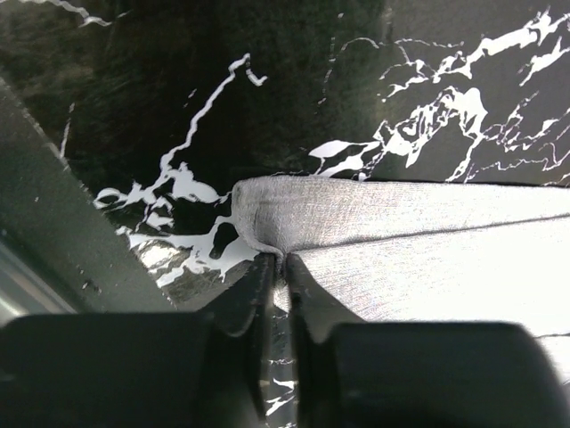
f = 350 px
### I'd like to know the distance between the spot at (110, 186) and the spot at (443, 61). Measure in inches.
5.1 inches

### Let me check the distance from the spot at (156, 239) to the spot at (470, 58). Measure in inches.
5.5 inches

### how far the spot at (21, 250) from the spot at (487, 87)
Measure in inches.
7.4 inches

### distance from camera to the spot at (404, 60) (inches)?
5.0 inches

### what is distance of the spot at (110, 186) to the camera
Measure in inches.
4.4 inches

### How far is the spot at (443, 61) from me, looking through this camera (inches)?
5.2 inches

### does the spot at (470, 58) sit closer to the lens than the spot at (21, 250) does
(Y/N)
N

